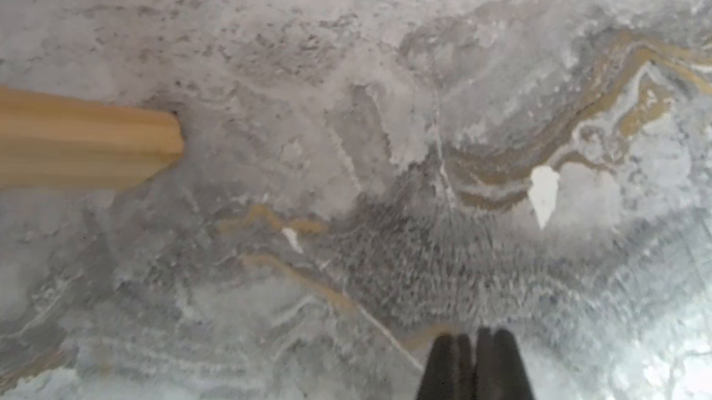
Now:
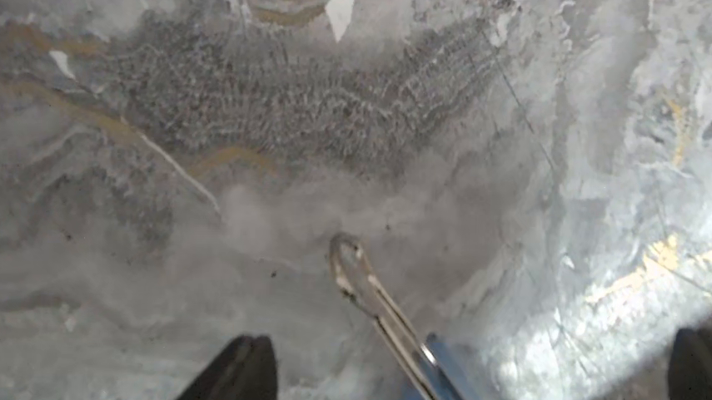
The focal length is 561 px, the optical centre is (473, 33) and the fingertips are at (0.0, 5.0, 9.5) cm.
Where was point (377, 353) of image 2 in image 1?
out of view
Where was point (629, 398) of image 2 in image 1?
out of view
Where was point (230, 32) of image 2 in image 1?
[436, 216]
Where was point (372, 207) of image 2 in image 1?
[581, 398]
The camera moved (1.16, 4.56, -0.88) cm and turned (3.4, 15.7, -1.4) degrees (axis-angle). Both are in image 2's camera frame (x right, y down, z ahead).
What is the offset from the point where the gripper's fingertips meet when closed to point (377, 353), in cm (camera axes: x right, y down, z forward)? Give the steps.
Match in image 1: out of view, so can't triangulate
Depth: about 12.9 cm
Right of the camera: about -2.2 cm
Down from the camera: about 6.9 cm
Offset = (right, down, depth) - fingertips = (-2.2, 6.9, 12.9) - (0.0, 5.0, 9.5) = (-2.2, 1.9, 3.4) cm
Between the fingers? no
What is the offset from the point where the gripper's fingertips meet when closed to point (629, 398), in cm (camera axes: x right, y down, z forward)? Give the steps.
Match in image 1: out of view, so can't triangulate
Depth: about 13.7 cm
Right of the camera: about 3.8 cm
Down from the camera: about 8.4 cm
Offset = (right, down, depth) - fingertips = (3.8, 8.4, 13.7) - (0.0, 5.0, 9.5) = (3.8, 3.4, 4.2) cm
Between the fingers? no
